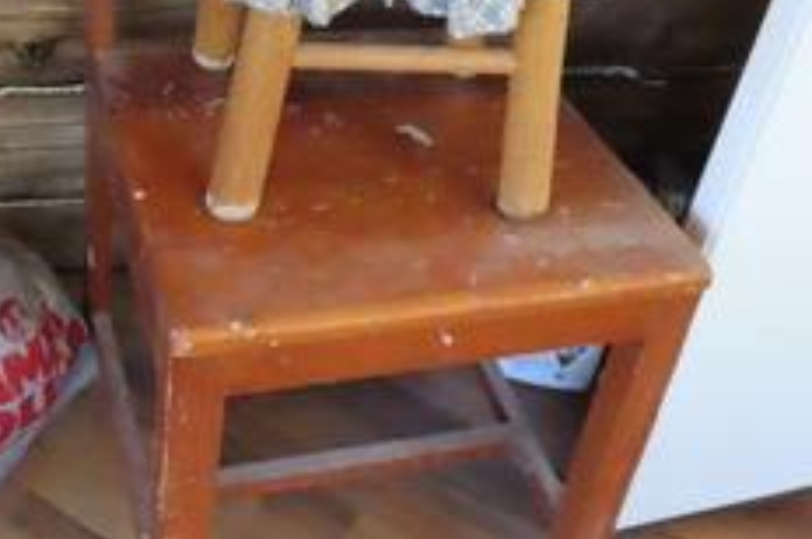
[request] What's the camera depth reading for the chair seat at (372, 225), in cm? Roughly is fine. Reply in plain English.
[reply] From the viewpoint of this photo, the chair seat at (372, 225) is 112 centimetres away.
[request] how long the chair seat at (372, 225) in real life
(in cm) Roughly is fine. Reply in plain English.
[reply] The longest measurement of the chair seat at (372, 225) is around 41 centimetres.
[request] Estimate depth: the red painted wood chair at (341, 152). (in cm) Roughly is fine. Reply in plain English.
[reply] The red painted wood chair at (341, 152) sits 119 centimetres from the camera.
